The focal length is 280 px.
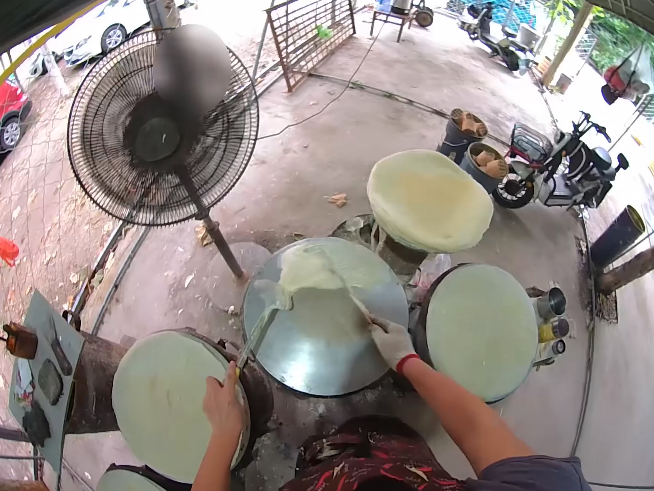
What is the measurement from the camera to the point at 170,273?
1.49 meters

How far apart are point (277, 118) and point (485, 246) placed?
198.2 cm

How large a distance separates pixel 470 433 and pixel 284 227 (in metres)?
1.48

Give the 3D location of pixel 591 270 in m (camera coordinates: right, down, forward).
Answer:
(2.510, 0.234, 1.781)

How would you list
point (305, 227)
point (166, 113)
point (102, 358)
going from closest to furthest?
point (166, 113) < point (102, 358) < point (305, 227)

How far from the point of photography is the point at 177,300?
1415 mm

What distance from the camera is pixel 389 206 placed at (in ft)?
2.43

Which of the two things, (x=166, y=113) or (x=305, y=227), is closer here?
(x=166, y=113)

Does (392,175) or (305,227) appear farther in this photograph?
(305,227)

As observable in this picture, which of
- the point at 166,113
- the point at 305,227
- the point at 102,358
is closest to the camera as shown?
the point at 166,113

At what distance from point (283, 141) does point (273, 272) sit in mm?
1641

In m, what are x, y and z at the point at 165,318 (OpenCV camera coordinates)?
(-0.913, 0.404, 1.357)

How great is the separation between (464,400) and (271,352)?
0.42m

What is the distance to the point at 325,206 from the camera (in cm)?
175.9

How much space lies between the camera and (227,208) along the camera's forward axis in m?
1.76

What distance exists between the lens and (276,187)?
1839 mm

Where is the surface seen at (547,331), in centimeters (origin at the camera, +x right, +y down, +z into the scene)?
(93.7, 36.6, 88.8)

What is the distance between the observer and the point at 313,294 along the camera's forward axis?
654 mm

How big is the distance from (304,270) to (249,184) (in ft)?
4.43

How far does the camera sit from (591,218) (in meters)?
2.06

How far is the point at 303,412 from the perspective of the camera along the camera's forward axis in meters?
1.22

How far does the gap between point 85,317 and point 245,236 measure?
51.66 inches
